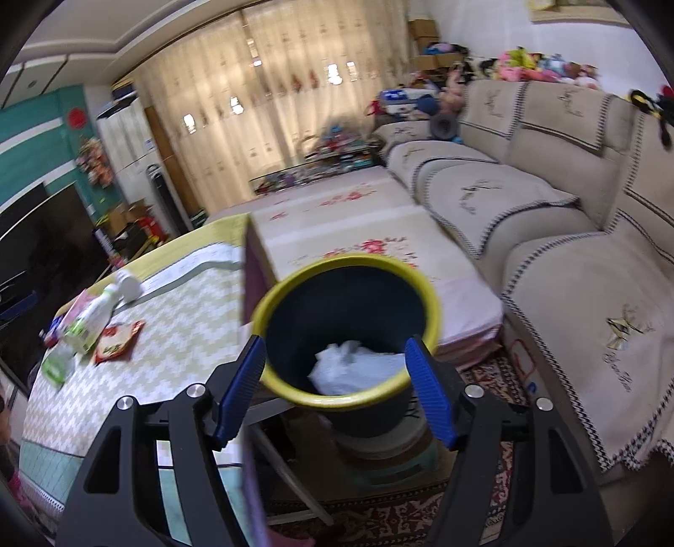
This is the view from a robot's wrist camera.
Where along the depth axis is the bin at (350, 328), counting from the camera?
0.44m.
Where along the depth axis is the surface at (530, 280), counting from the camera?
0.55m.
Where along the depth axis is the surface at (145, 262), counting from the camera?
0.43m.
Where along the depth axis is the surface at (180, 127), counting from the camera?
2.14m.
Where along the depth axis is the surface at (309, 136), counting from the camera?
2.50m.
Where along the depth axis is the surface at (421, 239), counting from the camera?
1.21m.
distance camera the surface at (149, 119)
1.85m.
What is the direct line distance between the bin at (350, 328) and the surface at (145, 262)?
0.44m.
